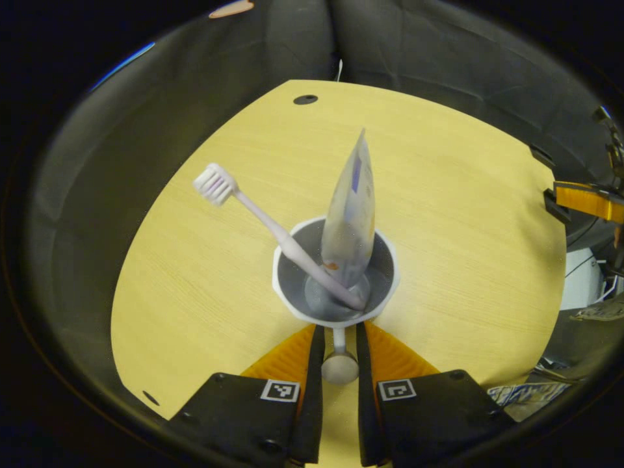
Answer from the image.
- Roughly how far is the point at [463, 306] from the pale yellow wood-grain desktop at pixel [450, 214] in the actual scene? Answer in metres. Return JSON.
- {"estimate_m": 0.145}
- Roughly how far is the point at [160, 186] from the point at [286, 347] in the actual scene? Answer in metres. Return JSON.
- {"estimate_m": 0.442}
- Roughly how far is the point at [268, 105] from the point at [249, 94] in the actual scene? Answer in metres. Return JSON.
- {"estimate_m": 0.080}
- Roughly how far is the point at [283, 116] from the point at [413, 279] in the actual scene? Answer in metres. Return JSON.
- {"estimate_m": 0.434}
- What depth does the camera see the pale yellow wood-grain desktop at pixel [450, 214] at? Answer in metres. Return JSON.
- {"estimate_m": 0.245}
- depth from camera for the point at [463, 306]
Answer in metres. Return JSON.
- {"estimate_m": 0.189}
